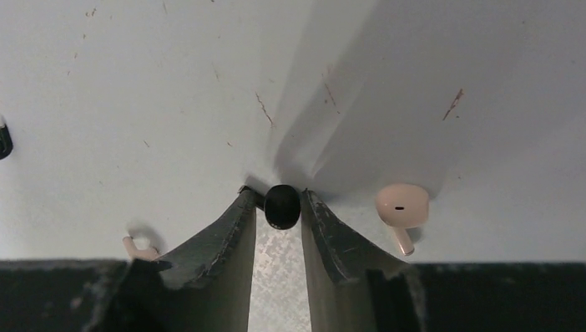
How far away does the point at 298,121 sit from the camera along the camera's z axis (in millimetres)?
136

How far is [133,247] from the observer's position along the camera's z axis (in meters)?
0.229

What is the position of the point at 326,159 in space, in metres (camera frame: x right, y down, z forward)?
(0.013, -0.003, 0.138)

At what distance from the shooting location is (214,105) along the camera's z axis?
151 mm

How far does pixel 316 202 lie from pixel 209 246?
0.162 feet

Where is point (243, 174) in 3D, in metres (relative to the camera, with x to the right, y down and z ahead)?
(-0.023, 0.004, 0.163)

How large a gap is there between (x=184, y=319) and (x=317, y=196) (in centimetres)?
8.7

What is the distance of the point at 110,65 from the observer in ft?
0.554

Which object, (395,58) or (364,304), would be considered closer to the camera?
(364,304)

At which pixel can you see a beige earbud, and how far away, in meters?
(401, 206), 0.126 meters

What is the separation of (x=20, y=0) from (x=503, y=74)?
8.76 inches

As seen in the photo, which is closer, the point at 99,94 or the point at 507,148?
the point at 507,148

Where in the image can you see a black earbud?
(281, 206)

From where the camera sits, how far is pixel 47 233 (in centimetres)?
31.1

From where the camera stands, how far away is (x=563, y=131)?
0.326 ft

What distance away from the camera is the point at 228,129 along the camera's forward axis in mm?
154

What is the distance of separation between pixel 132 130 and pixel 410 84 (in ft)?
0.464

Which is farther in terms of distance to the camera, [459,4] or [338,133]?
[338,133]

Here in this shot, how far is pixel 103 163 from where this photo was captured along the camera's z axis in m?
0.213
